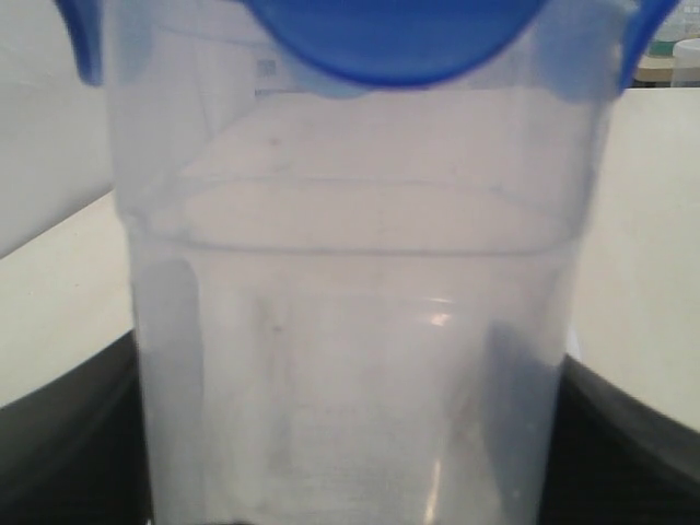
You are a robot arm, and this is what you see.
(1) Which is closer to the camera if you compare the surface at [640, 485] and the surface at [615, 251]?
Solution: the surface at [640, 485]
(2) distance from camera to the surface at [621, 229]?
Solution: 0.431 m
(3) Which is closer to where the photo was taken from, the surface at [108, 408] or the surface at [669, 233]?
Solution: the surface at [108, 408]
